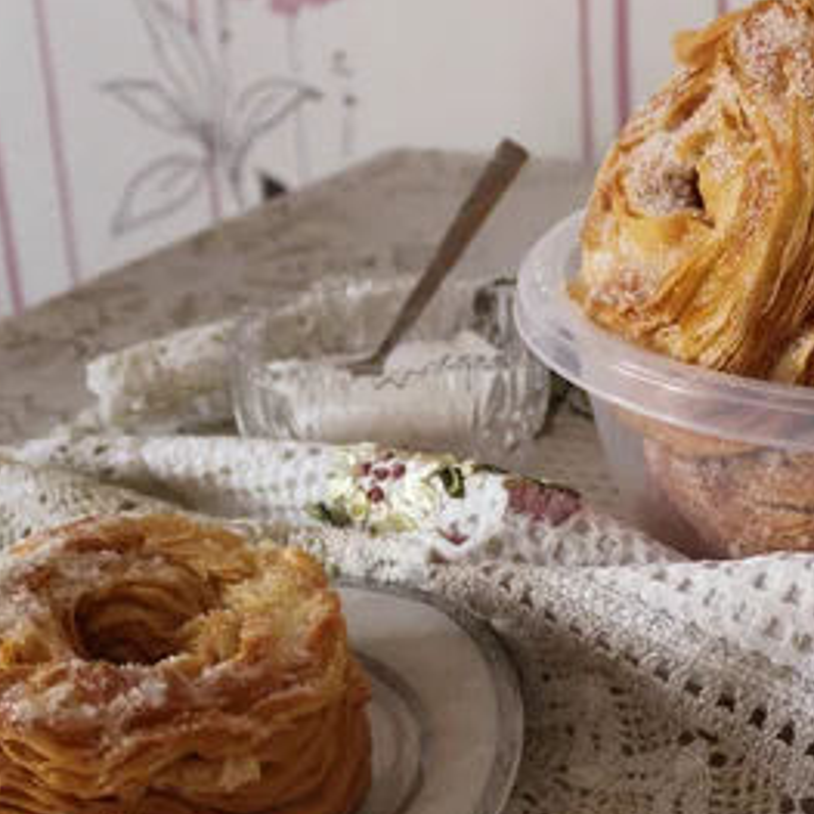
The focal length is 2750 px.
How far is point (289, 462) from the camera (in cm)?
77.1
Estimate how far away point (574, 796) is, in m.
0.65
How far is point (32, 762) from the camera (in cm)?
59.2
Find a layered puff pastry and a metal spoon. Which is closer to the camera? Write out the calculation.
Layered puff pastry: at (109, 725), depth ≈ 59.4 cm
Metal spoon: at (447, 252), depth ≈ 86.6 cm
Comparison: 59.4 < 86.6
Closer: layered puff pastry
